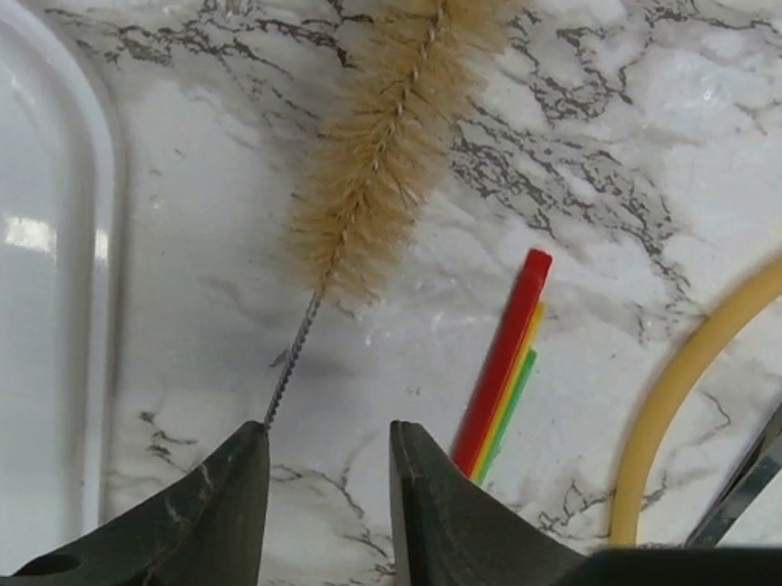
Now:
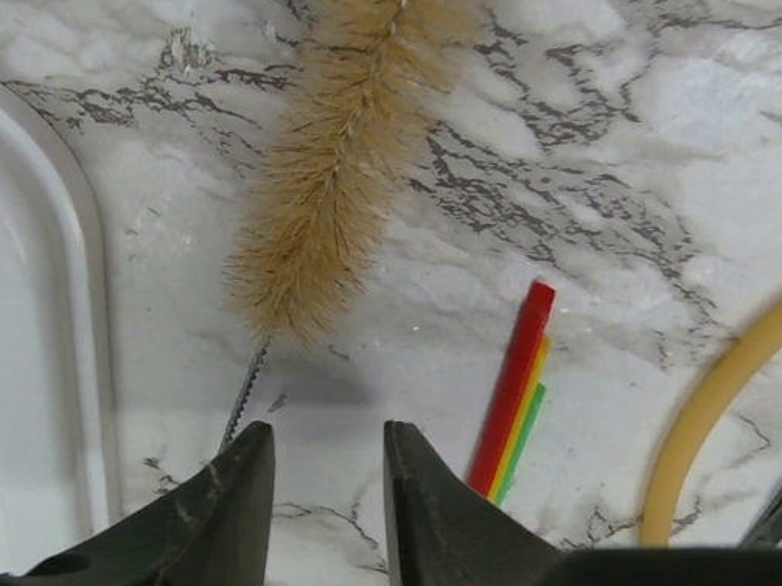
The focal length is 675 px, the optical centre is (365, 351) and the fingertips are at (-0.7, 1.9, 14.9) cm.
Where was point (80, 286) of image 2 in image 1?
[104, 220]
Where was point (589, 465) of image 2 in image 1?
[570, 437]
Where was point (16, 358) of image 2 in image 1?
[31, 288]
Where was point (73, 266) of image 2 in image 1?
[99, 197]
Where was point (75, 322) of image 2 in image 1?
[93, 256]
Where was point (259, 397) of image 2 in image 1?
[263, 350]
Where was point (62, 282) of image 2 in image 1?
[88, 213]
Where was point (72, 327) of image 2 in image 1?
[90, 260]
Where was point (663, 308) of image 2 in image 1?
[643, 283]
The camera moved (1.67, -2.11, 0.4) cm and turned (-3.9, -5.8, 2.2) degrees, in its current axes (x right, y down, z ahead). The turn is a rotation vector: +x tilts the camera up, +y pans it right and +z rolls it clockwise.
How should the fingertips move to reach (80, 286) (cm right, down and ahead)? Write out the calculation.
In image 1: (104, 220)
Lens distortion: small
With the camera's turn undone = (104, 220) rotated by (3.9, 5.8, -2.2) degrees = (171, 186)
Parallax in y = 186 - 286 = -100 px
Pixels from centre = 186 - 351 = -165 px
Depth = (focal length * move down - pixels from centre * move ahead) / parallax = (675 * (-2.11) - (-165) * 0.4) / (-100) = (-1424.25 - (-66)) / (-100) = -1358.25 / (-100) = 13.6 cm
Right of the camera = (x - centre x) * depth / focal length = (80 - 365) * 13.6 / 675 = -5.7 cm
Down from the camera = (y - centre y) * depth / focal length = (286 - 351) * 13.6 / 675 = -1.3 cm
Offset = (right, down, depth) - fingertips = (-5.7, -1.3, 13.6) - (-0.7, 1.9, 14.9) = (-5.0, -3.2, -1.3) cm
Between the fingers? no
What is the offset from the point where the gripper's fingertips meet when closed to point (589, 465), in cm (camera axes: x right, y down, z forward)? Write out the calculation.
In image 1: (570, 437)
Lens distortion: small
With the camera's turn undone = (570, 437) rotated by (3.9, 5.8, -2.2) degrees = (648, 383)
Parallax in y = 383 - 465 = -82 px
Pixels from centre = 383 - 351 = 32 px
Depth = (focal length * move down - pixels from centre * move ahead) / parallax = (675 * (-2.11) - 32 * 0.4) / (-82) = (-1424.25 - 12.8) / (-82) = -1437.05 / (-82) = 17.5 cm
Right of the camera = (x - centre x) * depth / focal length = (589 - 365) * 17.5 / 675 = 5.8 cm
Down from the camera = (y - centre y) * depth / focal length = (465 - 351) * 17.5 / 675 = 3.0 cm
Offset = (right, down, depth) - fingertips = (5.8, 3.0, 17.5) - (-0.7, 1.9, 14.9) = (6.5, 1.1, 2.6) cm
Between the fingers? no
